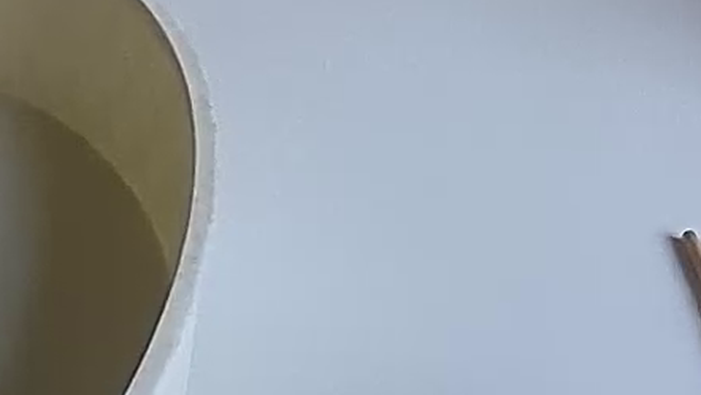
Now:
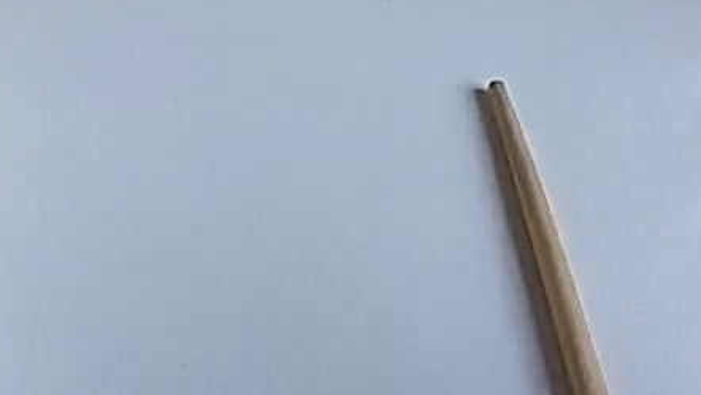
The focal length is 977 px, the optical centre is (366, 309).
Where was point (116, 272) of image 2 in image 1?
out of view
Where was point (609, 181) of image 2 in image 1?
out of view
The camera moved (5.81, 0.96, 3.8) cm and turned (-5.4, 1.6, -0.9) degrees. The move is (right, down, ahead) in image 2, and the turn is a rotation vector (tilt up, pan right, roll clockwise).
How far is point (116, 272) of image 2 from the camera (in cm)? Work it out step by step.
Match in image 1: out of view, so can't triangulate
Depth by eye ~ 21.0 cm
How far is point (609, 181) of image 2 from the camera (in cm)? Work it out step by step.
Match in image 1: out of view, so can't triangulate
Depth by eye ~ 24.0 cm
